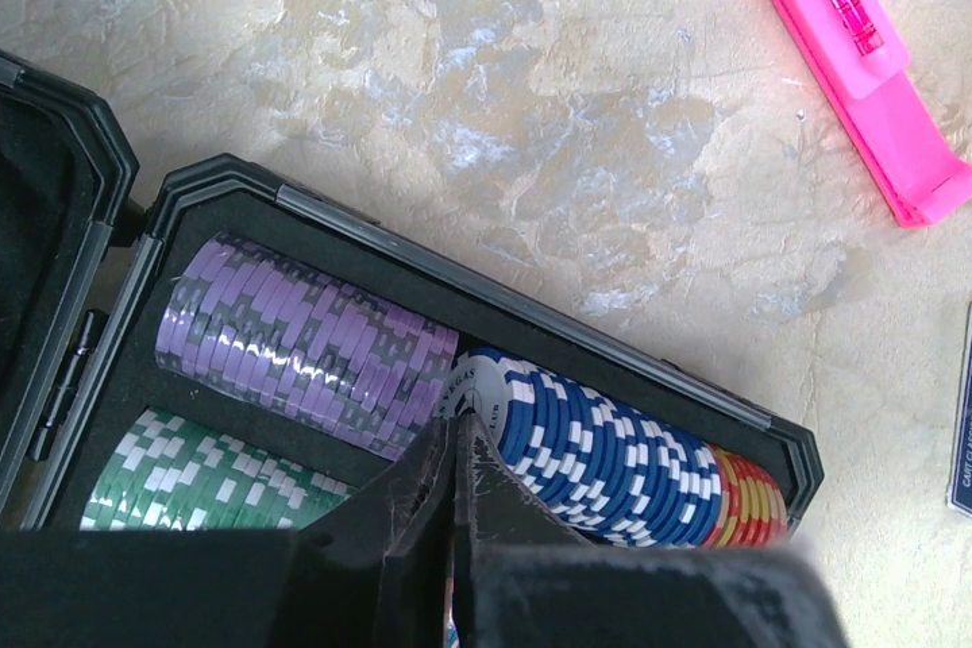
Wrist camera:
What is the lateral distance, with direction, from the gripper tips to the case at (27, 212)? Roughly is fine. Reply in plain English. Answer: 4 inches left, more or less.
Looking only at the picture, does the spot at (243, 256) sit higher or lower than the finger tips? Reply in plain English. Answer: In the picture, the spot at (243, 256) appears higher than the finger tips.
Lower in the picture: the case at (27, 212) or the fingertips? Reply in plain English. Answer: In the picture, the fingertips appear lower than the case at (27, 212).
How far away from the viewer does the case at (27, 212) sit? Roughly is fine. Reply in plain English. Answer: The camera is 6 inches from the case at (27, 212).
